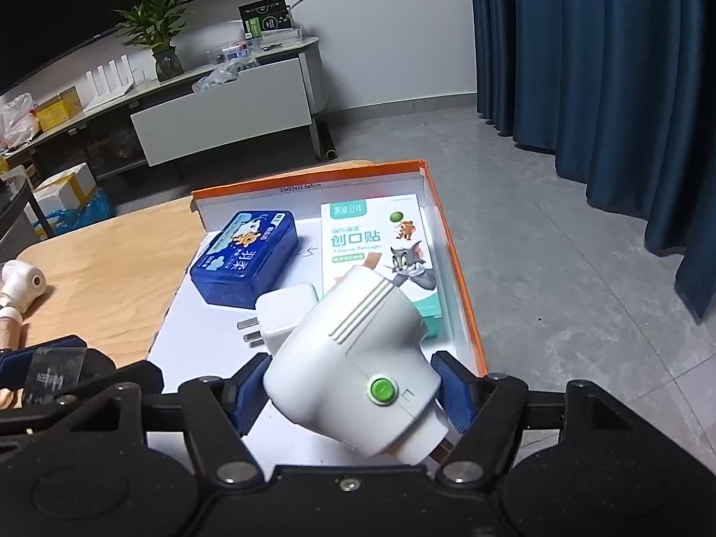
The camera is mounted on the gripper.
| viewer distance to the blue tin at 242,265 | 273 mm |
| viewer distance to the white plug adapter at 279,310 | 238 mm |
